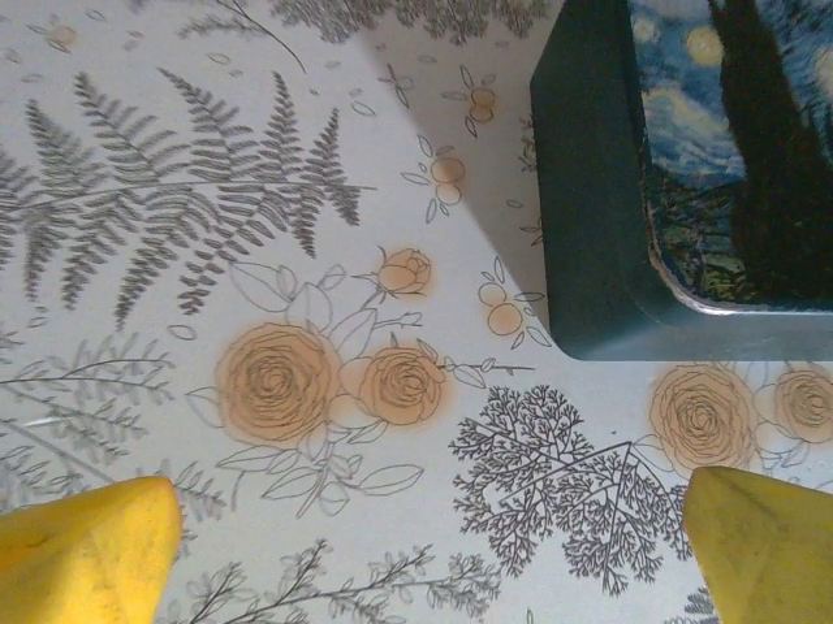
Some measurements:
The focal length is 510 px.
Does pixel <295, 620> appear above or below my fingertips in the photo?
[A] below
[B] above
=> [A]
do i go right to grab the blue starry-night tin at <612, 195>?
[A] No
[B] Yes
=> [B]
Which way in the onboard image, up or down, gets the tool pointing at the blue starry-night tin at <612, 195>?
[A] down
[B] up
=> [B]
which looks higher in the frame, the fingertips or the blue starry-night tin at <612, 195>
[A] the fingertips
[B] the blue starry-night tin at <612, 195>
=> [B]
